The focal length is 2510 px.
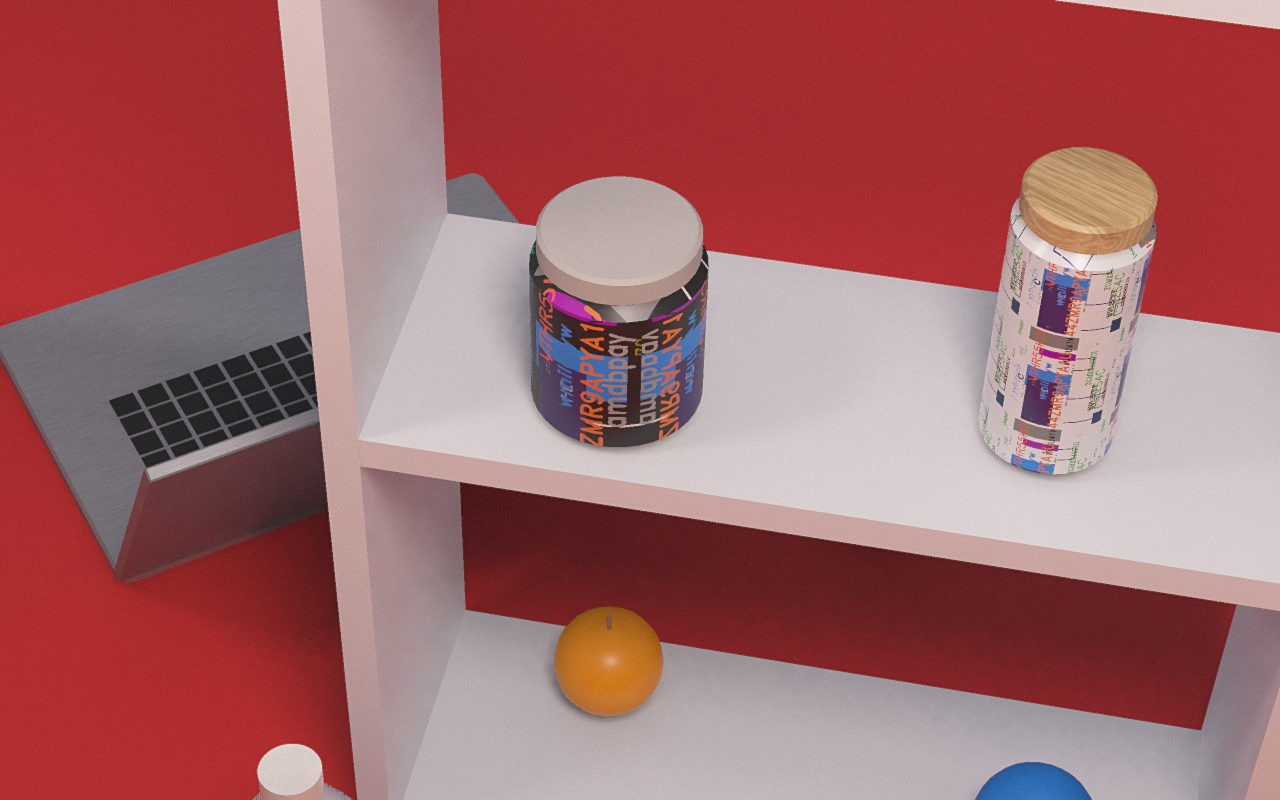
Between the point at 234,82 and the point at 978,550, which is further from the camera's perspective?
the point at 234,82

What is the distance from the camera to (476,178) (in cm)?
174.9

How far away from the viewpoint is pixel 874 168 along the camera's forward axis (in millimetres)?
1784

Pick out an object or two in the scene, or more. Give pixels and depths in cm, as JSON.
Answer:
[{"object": "jar", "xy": [618, 311], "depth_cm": 107.2}]

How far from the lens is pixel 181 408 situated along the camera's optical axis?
1580 millimetres

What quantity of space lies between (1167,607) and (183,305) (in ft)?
2.169

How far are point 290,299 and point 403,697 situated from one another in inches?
16.38

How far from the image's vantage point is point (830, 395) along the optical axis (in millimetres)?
1160

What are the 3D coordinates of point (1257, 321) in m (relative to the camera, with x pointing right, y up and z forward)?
(0.413, 0.052, 1.676)

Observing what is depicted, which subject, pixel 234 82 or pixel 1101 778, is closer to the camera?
pixel 1101 778

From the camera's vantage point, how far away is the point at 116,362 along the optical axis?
1609mm

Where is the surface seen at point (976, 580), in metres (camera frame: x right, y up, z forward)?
(0.202, -0.108, 1.505)

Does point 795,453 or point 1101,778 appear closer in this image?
point 795,453

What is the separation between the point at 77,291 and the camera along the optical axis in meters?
1.675

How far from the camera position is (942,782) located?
137.6cm

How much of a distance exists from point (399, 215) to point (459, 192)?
23.33 inches

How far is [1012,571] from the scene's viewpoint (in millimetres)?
1511

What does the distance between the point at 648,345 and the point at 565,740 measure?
37.6 centimetres
